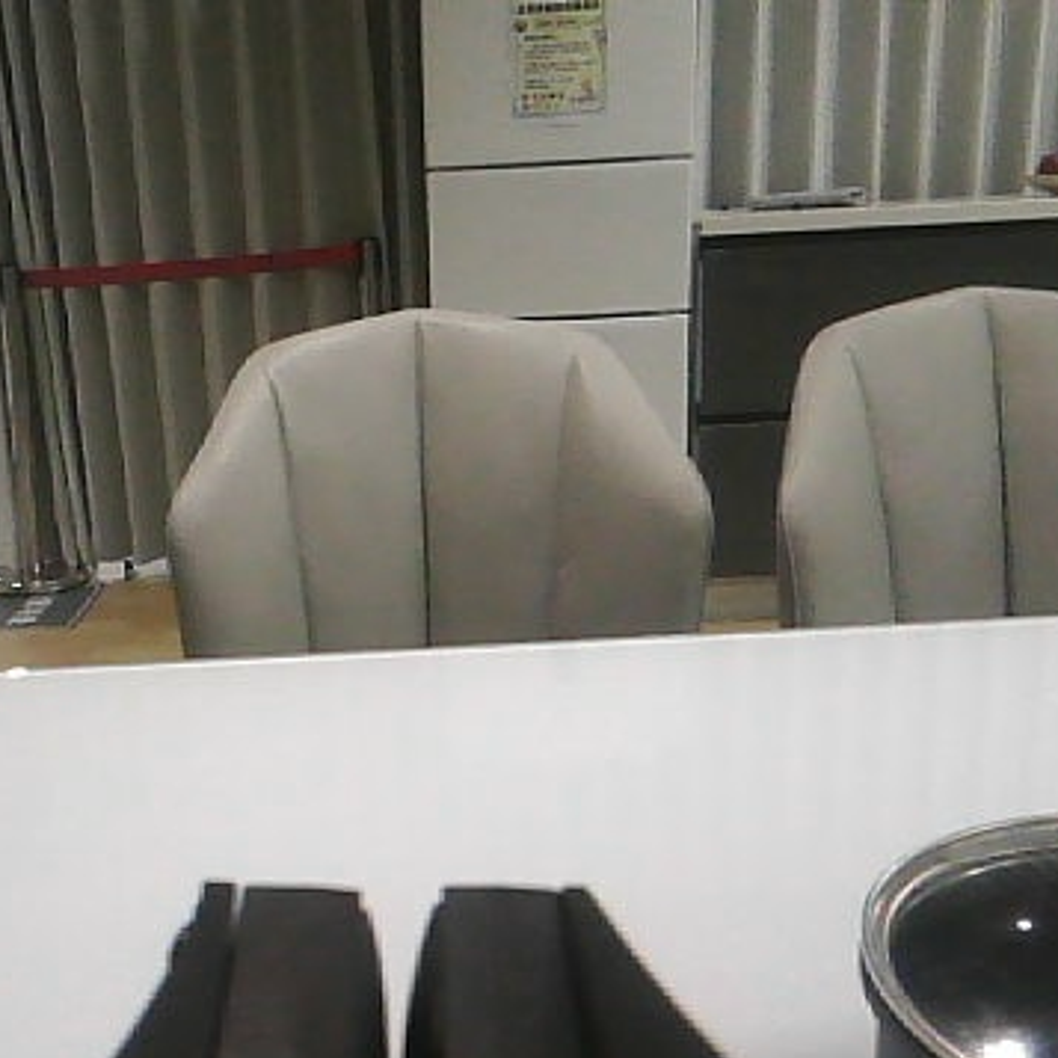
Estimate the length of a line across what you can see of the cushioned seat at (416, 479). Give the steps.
Actual size ≈ 42.0 cm
Edges: (179, 491), (691, 466)
Apparent size = √((691 - 179)² + (491 - 466)²) = 513 px
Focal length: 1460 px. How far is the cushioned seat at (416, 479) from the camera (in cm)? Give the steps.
Distance from the camera = focal length × actual size / apparent size = 1460 × 42.0 / 513 = 119.5 cm
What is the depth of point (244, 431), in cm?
120.7
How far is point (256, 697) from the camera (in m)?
0.843
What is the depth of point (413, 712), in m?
0.811
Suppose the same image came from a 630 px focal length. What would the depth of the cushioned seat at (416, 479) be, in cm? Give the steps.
Distance from the camera = focal length × actual size / apparent size = 630 × 42.0 / 513 = 51.6 cm
